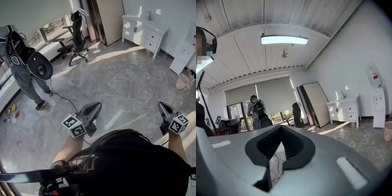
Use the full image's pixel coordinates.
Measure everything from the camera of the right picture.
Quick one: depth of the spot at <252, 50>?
Somewhere near 1.14 m.
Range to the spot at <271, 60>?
1.90 m.
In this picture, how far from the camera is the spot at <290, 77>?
Approximately 2.95 m.
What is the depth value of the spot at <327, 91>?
That's 2.48 m.
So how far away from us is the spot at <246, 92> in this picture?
Roughly 2.19 m from the viewpoint.
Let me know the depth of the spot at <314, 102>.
The spot at <314, 102> sits about 2.36 m away.
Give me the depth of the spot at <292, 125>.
I'd say 1.95 m.
